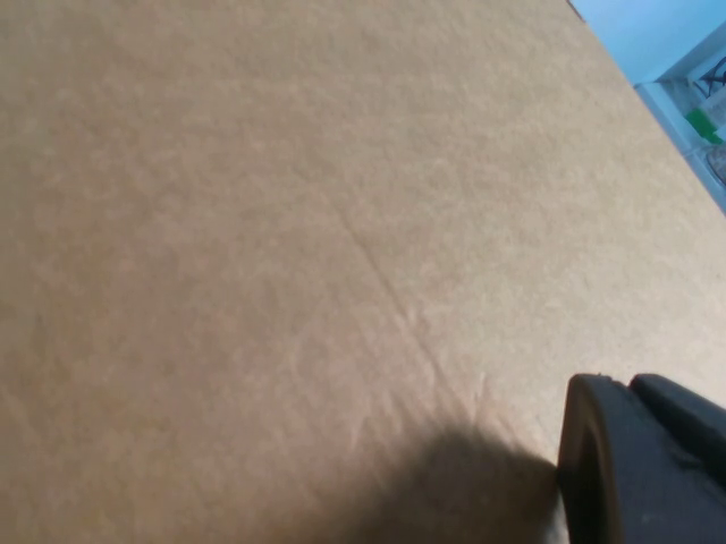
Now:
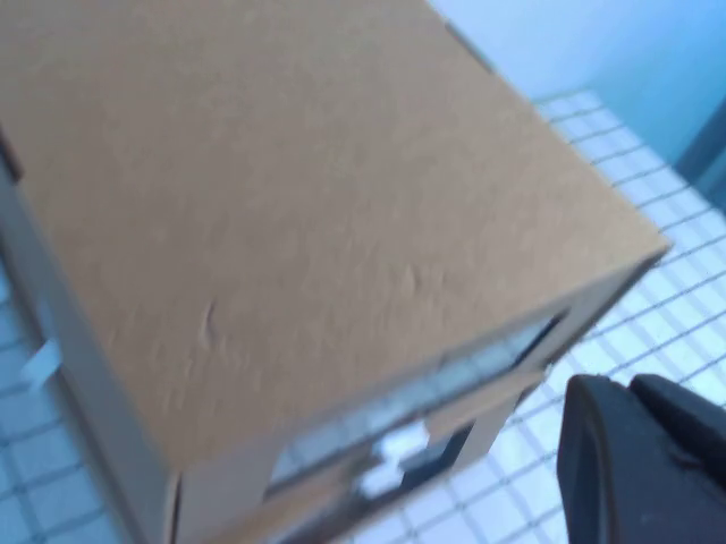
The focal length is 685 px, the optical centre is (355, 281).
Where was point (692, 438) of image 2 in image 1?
on the gripper
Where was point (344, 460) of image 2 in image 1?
out of view
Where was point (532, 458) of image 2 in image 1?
out of view
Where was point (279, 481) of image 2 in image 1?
out of view
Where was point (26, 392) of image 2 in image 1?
out of view
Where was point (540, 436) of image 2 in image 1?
out of view
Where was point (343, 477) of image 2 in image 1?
out of view
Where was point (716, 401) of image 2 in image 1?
hidden
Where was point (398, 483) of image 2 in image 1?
out of view
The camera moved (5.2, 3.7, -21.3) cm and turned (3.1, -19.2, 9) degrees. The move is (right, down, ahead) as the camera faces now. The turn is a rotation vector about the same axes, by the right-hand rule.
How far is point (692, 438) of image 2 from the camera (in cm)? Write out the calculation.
In image 1: it moves with the camera, so can't triangulate
Depth ≈ 9.3 cm
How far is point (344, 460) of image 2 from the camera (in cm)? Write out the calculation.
In image 1: out of view, so can't triangulate
Depth ≈ 36.2 cm
